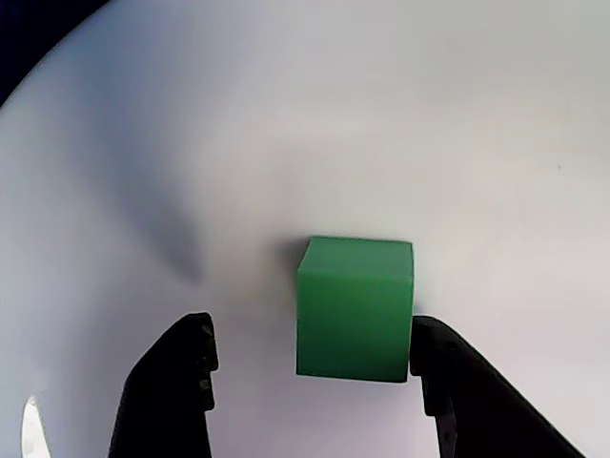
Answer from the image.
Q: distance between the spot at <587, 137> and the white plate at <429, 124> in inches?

about 1.4 inches

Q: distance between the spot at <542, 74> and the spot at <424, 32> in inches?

about 1.1 inches

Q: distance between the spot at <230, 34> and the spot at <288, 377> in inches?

about 3.3 inches

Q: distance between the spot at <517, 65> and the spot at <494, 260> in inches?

about 1.7 inches

